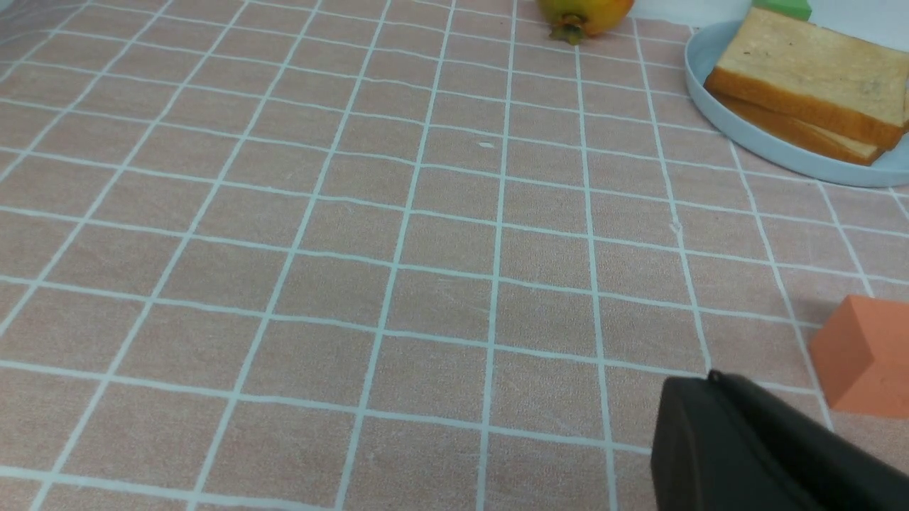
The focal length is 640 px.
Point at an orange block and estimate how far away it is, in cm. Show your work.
Pixel: (862, 355)
Opposite edges: (858, 295), (858, 413)
Span in the image = 413 - 295 = 118 px
Physical span ≈ 5.0 cm
Distance from the camera = focal length × physical span / span in the image = 640 × 5.0 / 118 = 27.1 cm
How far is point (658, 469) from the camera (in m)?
0.115
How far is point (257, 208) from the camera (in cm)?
32.9
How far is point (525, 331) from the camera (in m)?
0.293
